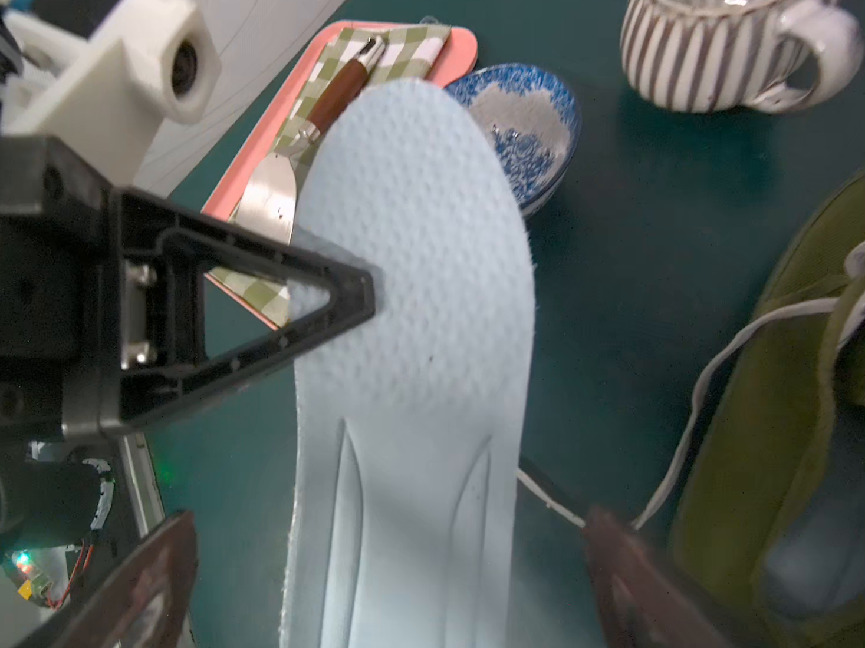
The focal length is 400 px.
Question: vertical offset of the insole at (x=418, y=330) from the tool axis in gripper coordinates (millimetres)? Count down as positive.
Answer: -25

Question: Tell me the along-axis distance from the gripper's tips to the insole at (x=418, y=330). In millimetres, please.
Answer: 50

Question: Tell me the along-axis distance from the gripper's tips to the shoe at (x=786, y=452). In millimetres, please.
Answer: 59

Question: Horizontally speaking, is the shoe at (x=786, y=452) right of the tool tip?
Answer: Yes.

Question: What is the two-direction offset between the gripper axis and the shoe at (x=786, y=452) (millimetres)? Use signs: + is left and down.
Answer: (-166, 33)

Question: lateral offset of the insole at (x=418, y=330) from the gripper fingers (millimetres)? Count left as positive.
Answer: -12

